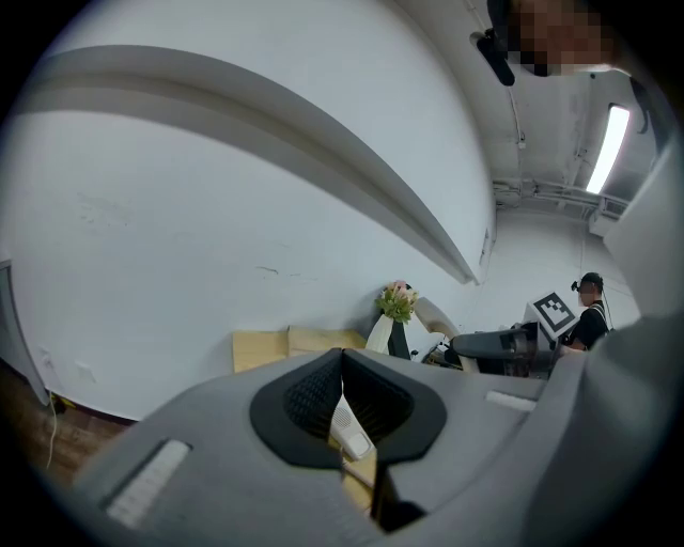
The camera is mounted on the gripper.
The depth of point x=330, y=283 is 73.6 centimetres.
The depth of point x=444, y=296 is 176.5 centimetres.
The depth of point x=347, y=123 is 39.9 centimetres.
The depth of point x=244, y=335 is 52.0 centimetres.
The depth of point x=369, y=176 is 67.4 centimetres.
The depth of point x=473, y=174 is 116.3 centimetres.
